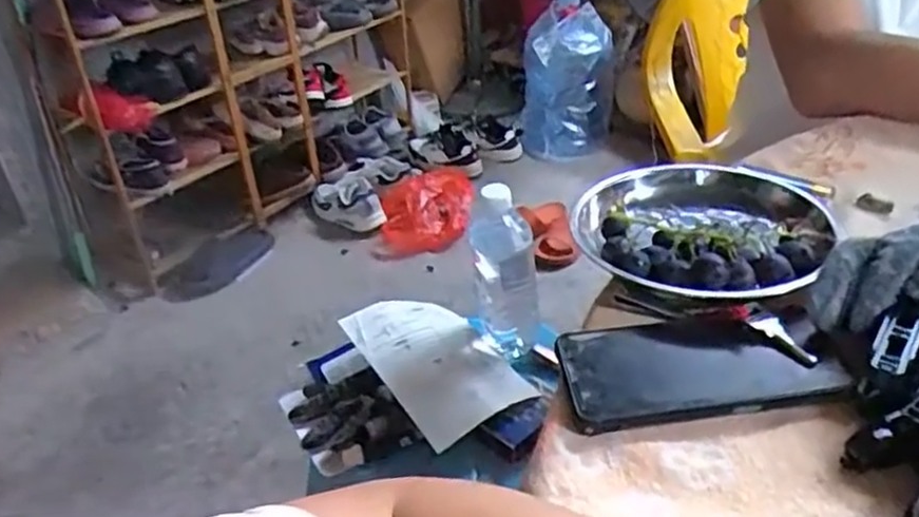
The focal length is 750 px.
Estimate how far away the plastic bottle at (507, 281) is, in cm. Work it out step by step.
Edge pixels: (498, 182), (507, 358)
True size across the view ≈ 19.4 cm
Apparent size = √((507 − 498)² + (358 − 182)²) = 176 px
Depth = focal length × true size / apparent size = 750 × 19.4 / 176 = 82.7 cm
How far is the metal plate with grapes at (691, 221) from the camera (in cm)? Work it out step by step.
Edge pixels: (571, 233), (842, 233)
True size across the view ≈ 19.7 cm
Apparent size = 842 − 571 = 271 px
Depth = focal length × true size / apparent size = 750 × 19.7 / 271 = 54.5 cm
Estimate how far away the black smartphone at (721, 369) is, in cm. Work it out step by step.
Edge pixels: (569, 403), (838, 363)
True size across the view ≈ 16.2 cm
Apparent size = √((838 − 569)² + (403 − 363)²) = 272 px
Depth = focal length × true size / apparent size = 750 × 16.2 / 272 = 44.7 cm
